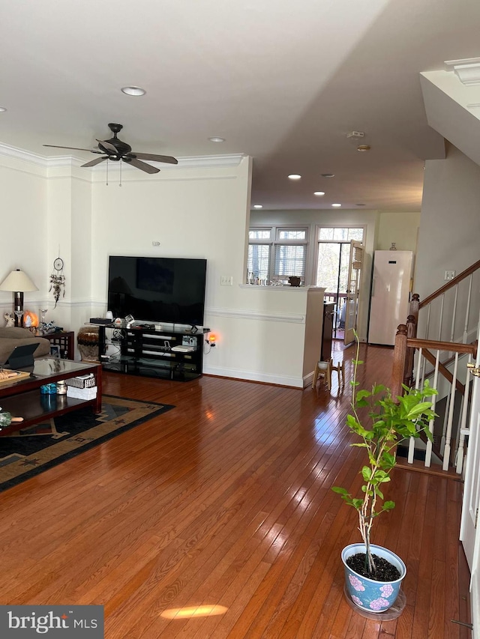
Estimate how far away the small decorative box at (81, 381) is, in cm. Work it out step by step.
Opposite edges: (67, 385), (95, 379)
Real size ≈ 26.0 cm
Size in the image = √((95 - 67)² + (385 - 379)²) = 29 px
Focal length ≈ 460 px
Depth = focal length · real size / size in the image = 460 · 26.0 / 29 = 412.4 cm
